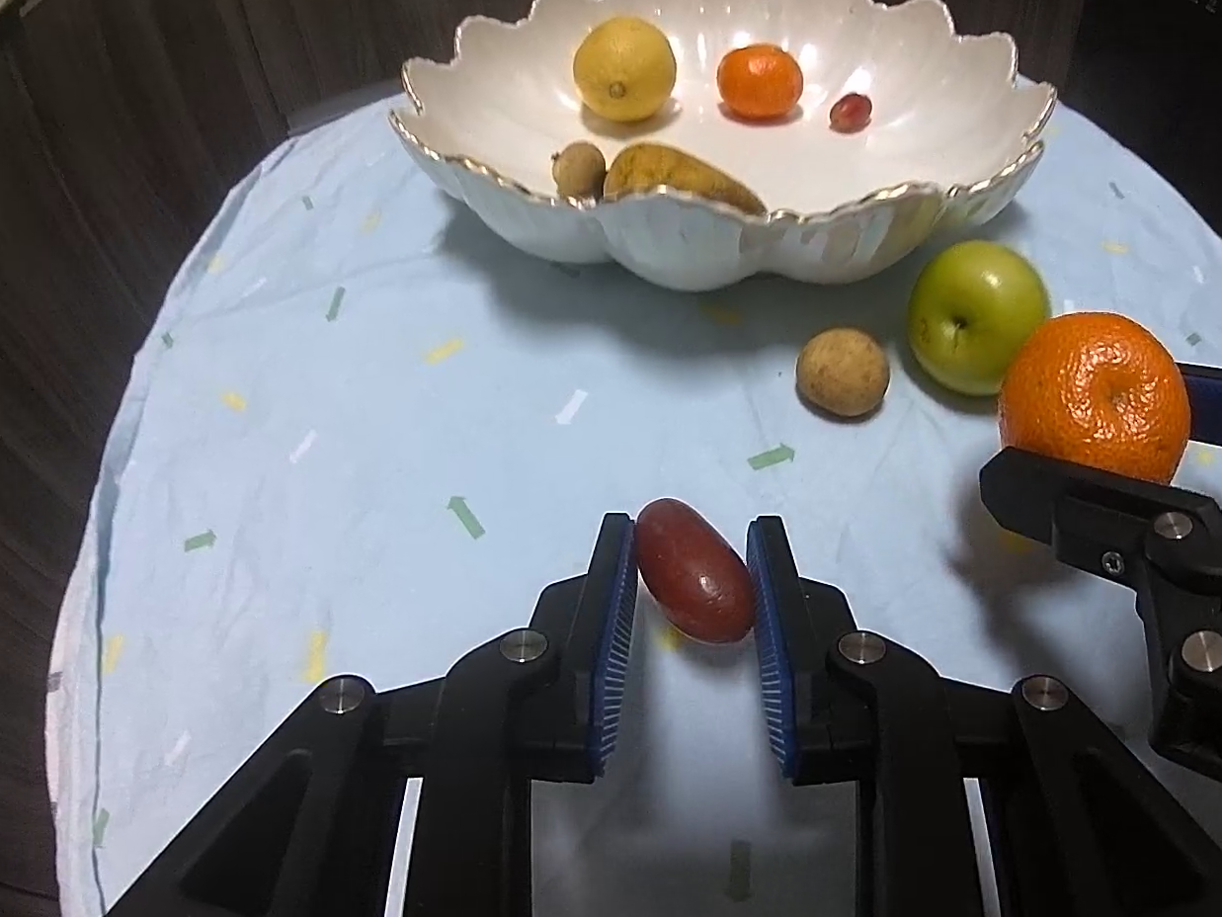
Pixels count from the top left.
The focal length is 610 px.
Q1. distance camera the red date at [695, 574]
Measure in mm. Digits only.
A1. 107

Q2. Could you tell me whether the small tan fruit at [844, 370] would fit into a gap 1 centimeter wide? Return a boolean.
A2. False

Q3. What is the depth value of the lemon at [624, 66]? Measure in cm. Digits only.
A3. 26.0

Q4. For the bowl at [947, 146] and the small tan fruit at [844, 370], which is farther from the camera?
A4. bowl

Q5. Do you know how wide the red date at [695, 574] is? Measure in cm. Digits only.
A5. 1.7

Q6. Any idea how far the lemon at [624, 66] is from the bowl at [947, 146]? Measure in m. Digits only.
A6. 0.158

